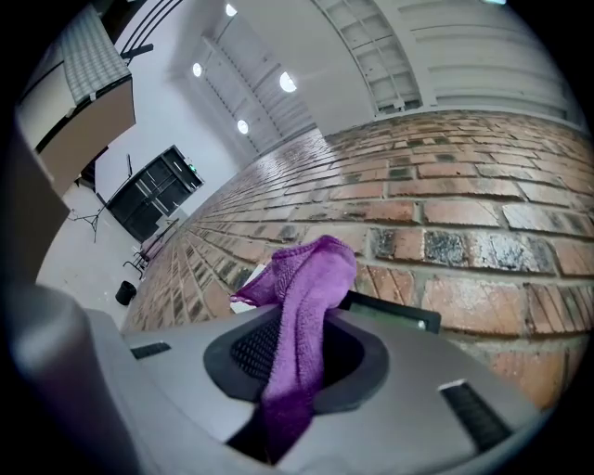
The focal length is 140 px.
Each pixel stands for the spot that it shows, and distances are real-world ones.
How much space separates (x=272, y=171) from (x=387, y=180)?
2.707 feet

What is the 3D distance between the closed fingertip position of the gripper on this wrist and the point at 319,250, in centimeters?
4.7

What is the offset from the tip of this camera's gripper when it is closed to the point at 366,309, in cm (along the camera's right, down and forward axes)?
(6.8, 1.3, 0.3)

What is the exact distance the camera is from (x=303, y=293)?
92mm

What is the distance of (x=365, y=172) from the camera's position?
0.976 feet

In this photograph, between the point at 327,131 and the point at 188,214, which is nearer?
the point at 327,131

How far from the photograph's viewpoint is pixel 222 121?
13.745 ft

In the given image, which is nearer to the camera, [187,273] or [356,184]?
[356,184]

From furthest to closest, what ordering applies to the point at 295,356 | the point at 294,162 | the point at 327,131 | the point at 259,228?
the point at 327,131 > the point at 294,162 > the point at 259,228 > the point at 295,356

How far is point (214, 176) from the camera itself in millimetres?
4685

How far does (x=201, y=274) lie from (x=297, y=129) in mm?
4786

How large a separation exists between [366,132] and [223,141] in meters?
6.04

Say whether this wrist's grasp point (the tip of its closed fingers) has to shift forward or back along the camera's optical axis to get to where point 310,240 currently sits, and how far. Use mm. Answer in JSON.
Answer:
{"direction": "forward", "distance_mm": 126}

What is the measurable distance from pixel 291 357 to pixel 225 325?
48 millimetres

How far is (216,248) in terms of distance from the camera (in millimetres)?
444

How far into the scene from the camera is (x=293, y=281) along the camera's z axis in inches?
3.75

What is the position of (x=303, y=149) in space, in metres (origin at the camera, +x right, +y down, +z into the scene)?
(0.043, -0.631, 0.938)

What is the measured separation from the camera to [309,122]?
3.43 m

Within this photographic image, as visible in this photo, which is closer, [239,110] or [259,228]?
[259,228]

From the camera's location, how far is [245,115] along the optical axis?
4.01m

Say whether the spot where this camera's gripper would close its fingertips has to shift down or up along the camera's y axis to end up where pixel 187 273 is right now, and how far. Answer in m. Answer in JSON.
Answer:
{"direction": "down", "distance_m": 0.092}

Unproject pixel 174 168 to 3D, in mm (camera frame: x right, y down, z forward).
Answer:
(-4456, -2416, 3771)

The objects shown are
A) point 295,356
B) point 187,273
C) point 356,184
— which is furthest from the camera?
point 187,273

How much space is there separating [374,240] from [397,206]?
74mm

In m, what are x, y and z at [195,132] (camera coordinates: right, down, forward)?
(-3.824, -3.854, 3.812)

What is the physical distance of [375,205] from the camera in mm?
210

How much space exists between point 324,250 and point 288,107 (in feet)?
16.56
